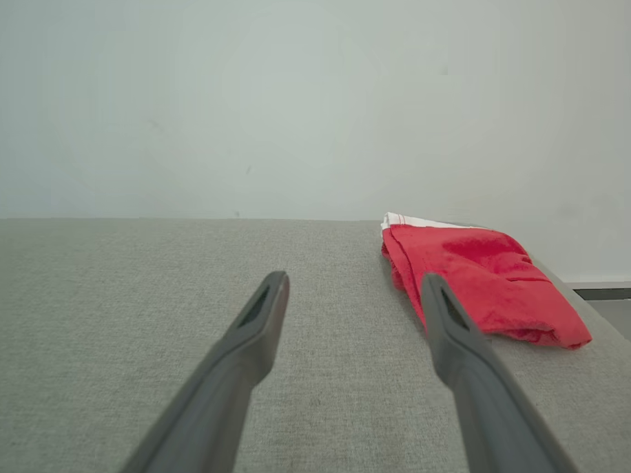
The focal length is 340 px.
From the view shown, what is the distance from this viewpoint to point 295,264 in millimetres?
343

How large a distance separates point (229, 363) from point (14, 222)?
0.497 meters

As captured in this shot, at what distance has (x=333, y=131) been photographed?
64.4cm

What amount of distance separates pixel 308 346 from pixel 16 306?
22.9cm

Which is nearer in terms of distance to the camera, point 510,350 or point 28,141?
point 510,350

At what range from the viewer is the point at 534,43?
55.7 cm

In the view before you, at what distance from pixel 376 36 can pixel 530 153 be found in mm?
390

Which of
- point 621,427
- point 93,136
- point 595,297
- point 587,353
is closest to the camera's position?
point 621,427

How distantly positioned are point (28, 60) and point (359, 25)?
0.564 meters

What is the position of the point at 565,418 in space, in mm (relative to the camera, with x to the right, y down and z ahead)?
(162, 120, 199)

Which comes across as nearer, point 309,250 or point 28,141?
point 309,250

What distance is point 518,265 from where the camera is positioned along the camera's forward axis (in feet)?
0.998

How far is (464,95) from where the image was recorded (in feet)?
1.974

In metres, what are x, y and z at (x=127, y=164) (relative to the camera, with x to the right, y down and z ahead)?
(-0.357, -0.137, 0.687)

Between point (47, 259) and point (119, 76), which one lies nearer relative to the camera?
point (47, 259)

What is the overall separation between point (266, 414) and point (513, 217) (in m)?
0.715

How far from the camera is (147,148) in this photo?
26.45 inches

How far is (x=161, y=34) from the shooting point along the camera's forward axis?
581 mm

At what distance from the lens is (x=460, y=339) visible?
0.244 feet

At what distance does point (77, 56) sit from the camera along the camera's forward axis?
0.601m

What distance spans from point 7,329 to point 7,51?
0.593 metres

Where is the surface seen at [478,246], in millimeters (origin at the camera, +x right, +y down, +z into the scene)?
(158, 11, 314)

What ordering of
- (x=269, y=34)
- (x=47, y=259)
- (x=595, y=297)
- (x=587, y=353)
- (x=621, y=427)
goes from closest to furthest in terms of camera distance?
(x=621, y=427)
(x=587, y=353)
(x=47, y=259)
(x=269, y=34)
(x=595, y=297)
